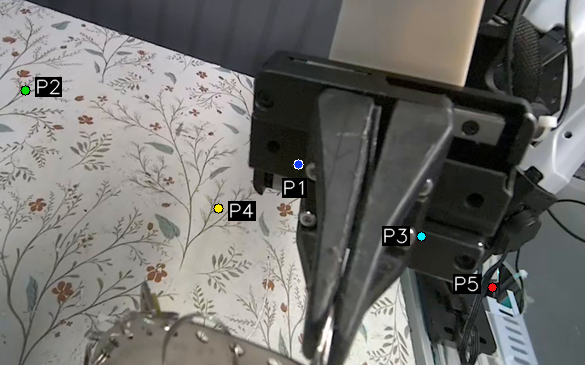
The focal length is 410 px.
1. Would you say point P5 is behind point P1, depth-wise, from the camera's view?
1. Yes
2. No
1
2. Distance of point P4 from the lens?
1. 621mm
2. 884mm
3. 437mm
3
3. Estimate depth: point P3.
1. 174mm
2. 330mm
1
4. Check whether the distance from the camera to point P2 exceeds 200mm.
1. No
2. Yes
2
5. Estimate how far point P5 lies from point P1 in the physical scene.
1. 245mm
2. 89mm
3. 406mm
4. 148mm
3
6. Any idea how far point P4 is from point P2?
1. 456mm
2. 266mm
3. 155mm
2
